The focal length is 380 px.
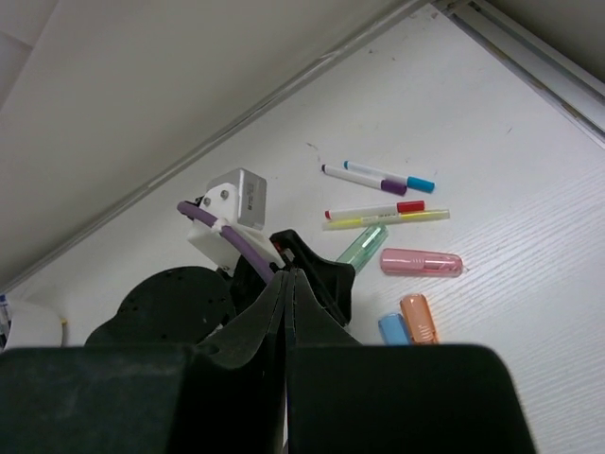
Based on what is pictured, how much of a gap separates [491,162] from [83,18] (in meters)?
0.518

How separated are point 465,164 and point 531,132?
0.251 feet

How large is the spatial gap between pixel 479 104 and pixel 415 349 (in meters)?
0.498

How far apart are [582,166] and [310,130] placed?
343 mm

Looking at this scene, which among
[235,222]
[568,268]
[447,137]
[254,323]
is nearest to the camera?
[254,323]

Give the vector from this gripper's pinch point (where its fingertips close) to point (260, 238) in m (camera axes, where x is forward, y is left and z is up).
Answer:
(0.101, 0.024, 0.013)

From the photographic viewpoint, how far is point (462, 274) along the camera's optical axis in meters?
0.386

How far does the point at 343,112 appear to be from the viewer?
54.9 centimetres

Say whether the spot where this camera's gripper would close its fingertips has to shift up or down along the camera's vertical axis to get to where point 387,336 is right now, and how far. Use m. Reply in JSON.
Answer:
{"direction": "down", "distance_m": 0.091}

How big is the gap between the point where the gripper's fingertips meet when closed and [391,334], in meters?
0.267

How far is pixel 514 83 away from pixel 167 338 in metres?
0.479

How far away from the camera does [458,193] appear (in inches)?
16.64

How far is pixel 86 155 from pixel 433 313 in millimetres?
585

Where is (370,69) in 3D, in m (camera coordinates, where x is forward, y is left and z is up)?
(0.560, -0.099, 0.241)

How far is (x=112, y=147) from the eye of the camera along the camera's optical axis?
2.041 ft

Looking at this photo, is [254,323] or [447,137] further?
[447,137]

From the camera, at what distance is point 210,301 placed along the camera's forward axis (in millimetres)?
185

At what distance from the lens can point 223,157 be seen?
2.045 ft

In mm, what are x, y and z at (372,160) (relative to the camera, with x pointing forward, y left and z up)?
(491, -90, 91)

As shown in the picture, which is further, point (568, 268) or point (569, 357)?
point (568, 268)

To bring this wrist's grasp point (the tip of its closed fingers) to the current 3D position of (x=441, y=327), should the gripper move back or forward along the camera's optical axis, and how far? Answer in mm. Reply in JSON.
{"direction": "forward", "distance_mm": 225}

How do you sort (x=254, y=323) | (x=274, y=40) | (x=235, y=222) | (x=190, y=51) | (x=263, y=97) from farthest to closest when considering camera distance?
(x=263, y=97) > (x=274, y=40) > (x=190, y=51) > (x=235, y=222) > (x=254, y=323)

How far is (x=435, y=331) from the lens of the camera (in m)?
0.370

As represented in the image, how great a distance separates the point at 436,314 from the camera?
38.2 cm

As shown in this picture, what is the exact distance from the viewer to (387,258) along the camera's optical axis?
1.365ft

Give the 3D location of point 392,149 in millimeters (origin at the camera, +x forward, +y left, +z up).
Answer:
(484, -115, 103)

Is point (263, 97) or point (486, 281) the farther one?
point (263, 97)
